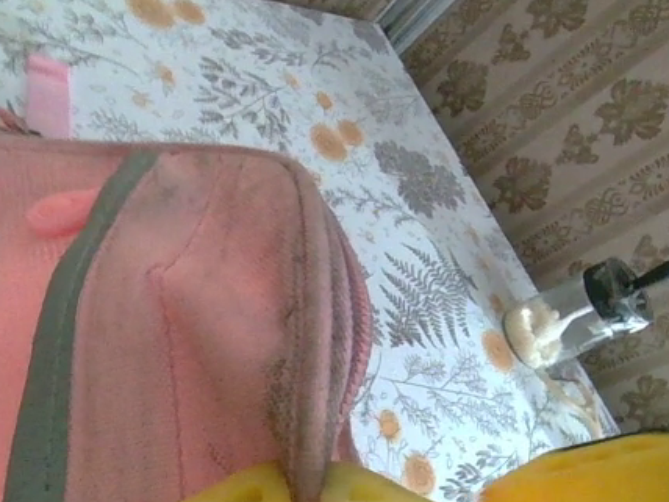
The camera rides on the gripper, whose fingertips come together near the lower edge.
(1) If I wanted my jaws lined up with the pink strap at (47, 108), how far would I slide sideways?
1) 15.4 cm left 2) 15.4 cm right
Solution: 1)
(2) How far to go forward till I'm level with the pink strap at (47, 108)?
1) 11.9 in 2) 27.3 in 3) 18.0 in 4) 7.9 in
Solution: 1)
